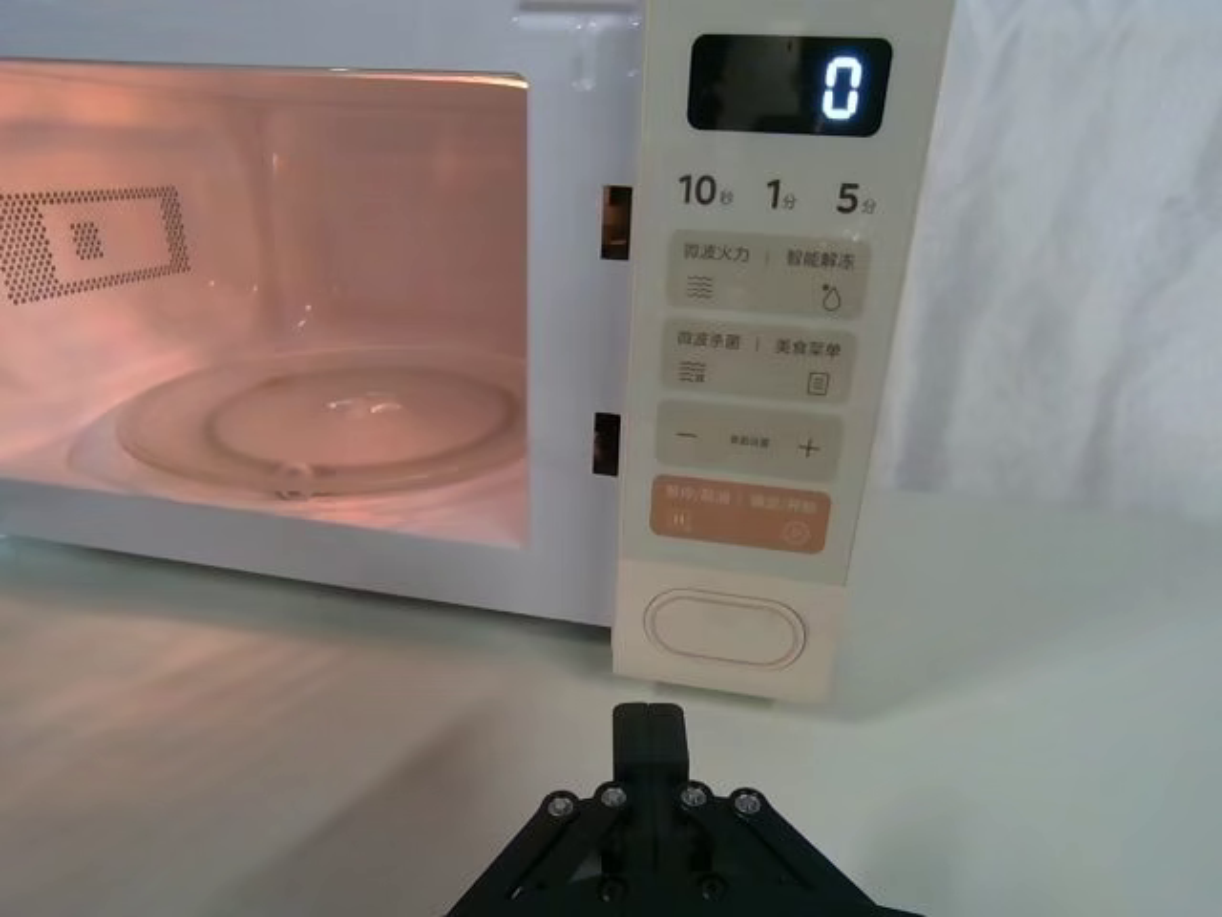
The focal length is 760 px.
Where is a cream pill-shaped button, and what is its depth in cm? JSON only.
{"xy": [724, 627], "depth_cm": 26.8}
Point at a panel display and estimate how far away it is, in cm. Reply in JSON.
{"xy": [787, 86], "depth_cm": 20.0}
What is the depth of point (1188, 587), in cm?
39.5
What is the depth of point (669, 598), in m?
0.27
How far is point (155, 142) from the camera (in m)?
0.42
